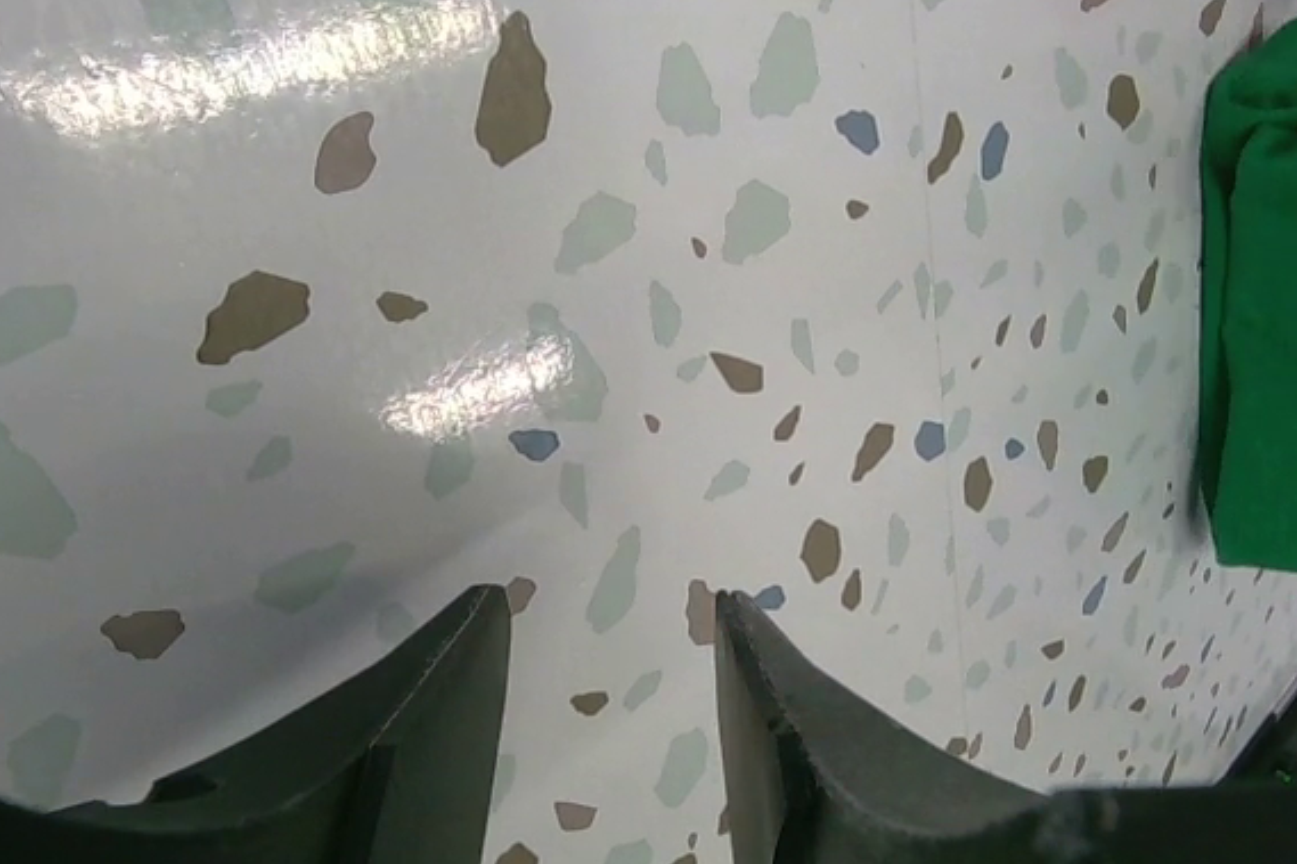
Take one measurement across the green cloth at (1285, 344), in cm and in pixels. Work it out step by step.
Real size ~ 21.6 cm
Endpoints: (1285, 28), (1285, 568)
Size in pixels = 568 - 28 = 540 px
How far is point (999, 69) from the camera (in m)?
0.236
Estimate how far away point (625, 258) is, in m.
0.177
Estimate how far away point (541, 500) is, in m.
0.177
